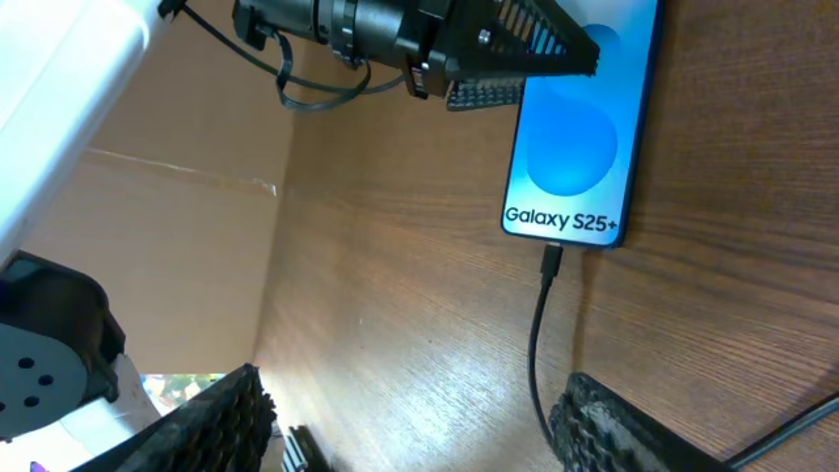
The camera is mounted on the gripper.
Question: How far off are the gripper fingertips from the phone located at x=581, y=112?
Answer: Approximately 224 millimetres.

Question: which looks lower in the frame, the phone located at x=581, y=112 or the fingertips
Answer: The fingertips.

